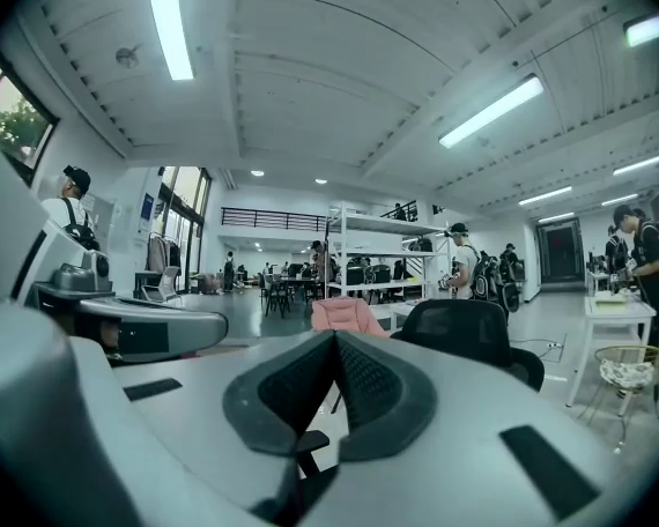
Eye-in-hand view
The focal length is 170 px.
**Question:** Distance between the point at column 252, row 329 and the point at column 434, row 163 please
Report lengths in feet. Tell me briefly.
**Answer:** 12.9 feet or so.

**Question:** If you measured from the camera, would the point at column 350, row 97 or the point at column 434, row 163 be closer? Tell me briefly.
**Answer:** The point at column 350, row 97 is nearer.

**Question:** How far does the point at column 341, row 162 lie from the point of view of this shot? Report lengths in feet. Tell me briefly.
**Answer:** Estimated at 8.3 feet.

**Question:** Could you work out the distance between the point at column 350, row 97 and the point at column 280, row 98? Report lengths in feet. Tell me briefly.
**Answer:** I get 2.4 feet.

**Question:** Where along the depth axis is the point at column 252, row 329, counting from the camera? Report lengths in feet. Tell me briefly.
**Answer:** I'd say 8.3 feet.

**Question:** Of the point at column 205, row 160 and the point at column 280, row 98, which one is farther from the camera? Tell me briefly.
**Answer:** The point at column 205, row 160 is the farther one.

